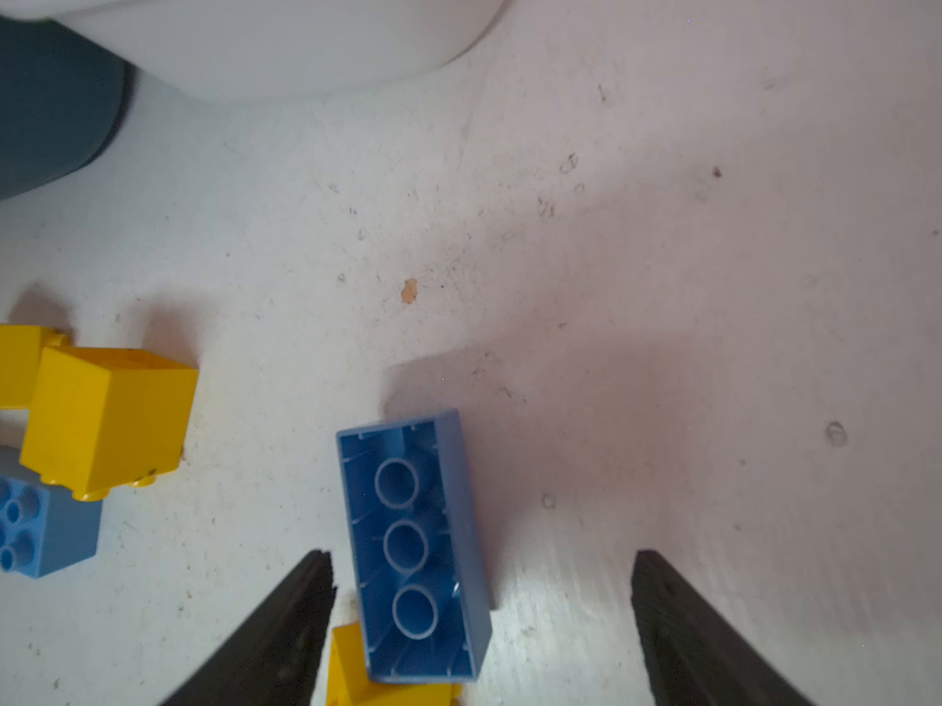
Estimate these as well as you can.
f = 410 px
**Question:** Suppose the image is rotated 180 degrees. Which of the short yellow lego seen at (114, 399) or the blue lego seen at (424, 619) would end up nearer the bottom edge?
**Answer:** the short yellow lego

**Question:** If the frame were rotated by two half-turns, where would the blue lego seen at (424, 619) sit relative to the short yellow lego seen at (114, 399), right or left?
**Answer:** right

**Question:** In the camera image, the blue lego seen at (424, 619) is absent from which side of the short yellow lego seen at (114, 399): left or right?
**Answer:** left

